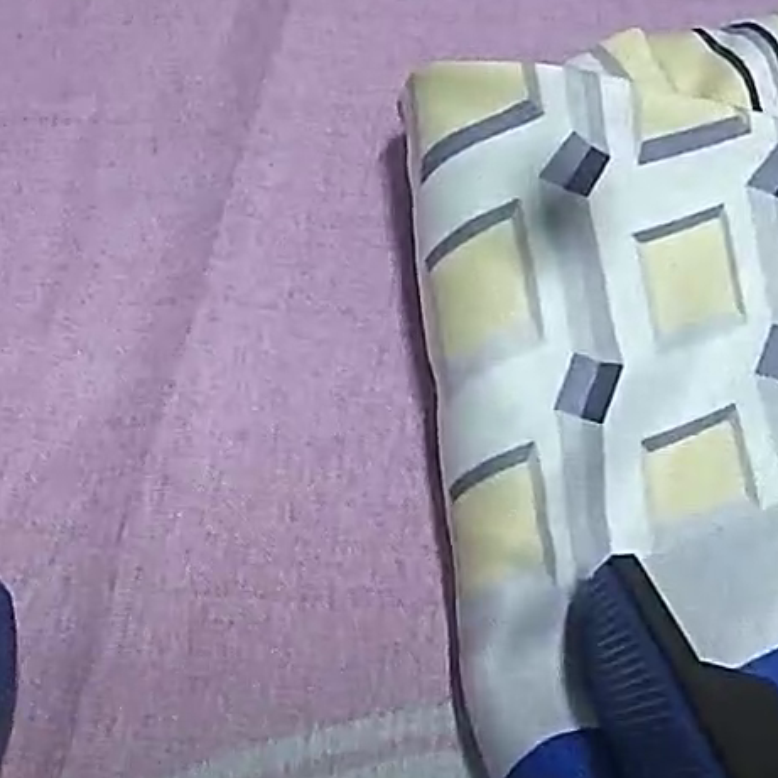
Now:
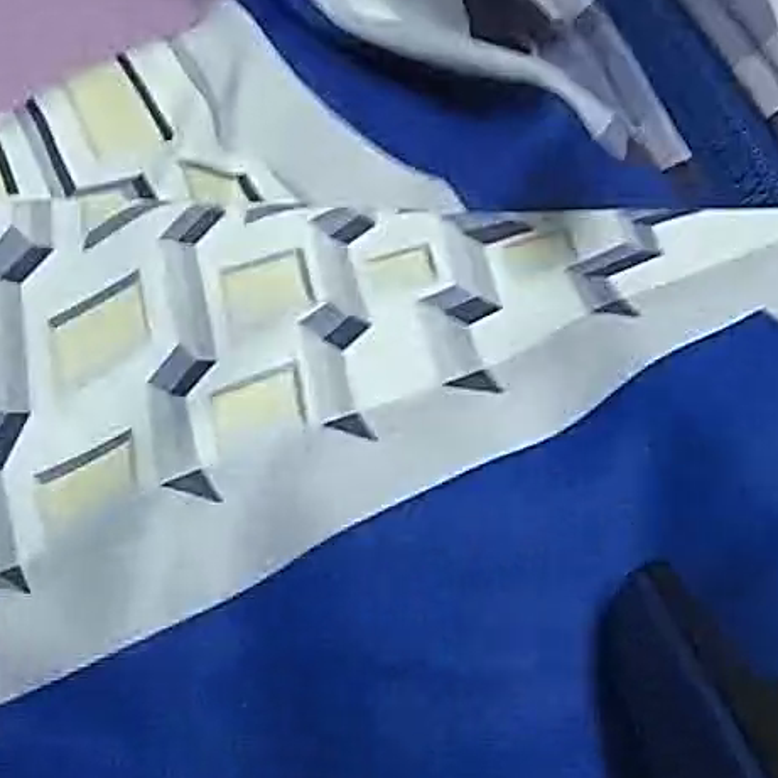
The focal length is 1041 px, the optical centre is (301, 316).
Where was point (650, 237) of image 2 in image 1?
out of view
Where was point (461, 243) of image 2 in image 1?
out of view
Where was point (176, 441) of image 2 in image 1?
out of view
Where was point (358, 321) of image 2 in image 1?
out of view
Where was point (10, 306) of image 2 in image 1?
out of view
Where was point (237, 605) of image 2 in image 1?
out of view
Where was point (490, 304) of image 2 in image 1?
out of view
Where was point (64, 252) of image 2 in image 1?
out of view
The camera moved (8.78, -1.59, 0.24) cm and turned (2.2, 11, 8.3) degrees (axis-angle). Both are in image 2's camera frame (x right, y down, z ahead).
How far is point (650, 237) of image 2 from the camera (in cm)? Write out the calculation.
Same point in image 1: out of view, so can't triangulate
Depth ~ 15.1 cm
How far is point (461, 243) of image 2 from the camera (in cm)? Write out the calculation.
Same point in image 1: out of view, so can't triangulate
Depth ~ 15.6 cm
